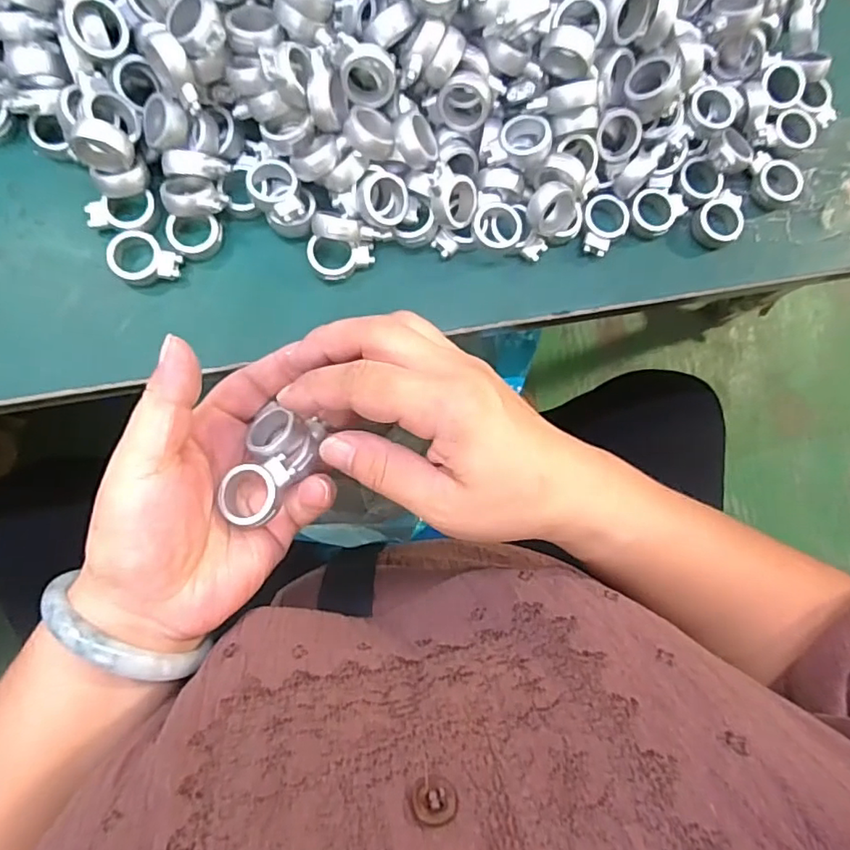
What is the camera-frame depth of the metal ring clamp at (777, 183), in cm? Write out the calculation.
Opposite edges: (751, 183), (804, 183)
True size across the view ≈ 3.1 cm
Size in the image = 804 − 751 = 53 px
Focal length ≈ 560 px
Distance from the camera = focal length × true size / size in the image = 560 × 3.1 / 53 = 32.8 cm
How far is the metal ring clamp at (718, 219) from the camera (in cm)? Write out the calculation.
Opposite edges: (725, 190), (725, 246)
True size across the view ≈ 3.2 cm
Size in the image = 246 − 190 = 56 px
Distance from the camera = focal length × true size / size in the image = 560 × 3.2 / 56 = 32.0 cm
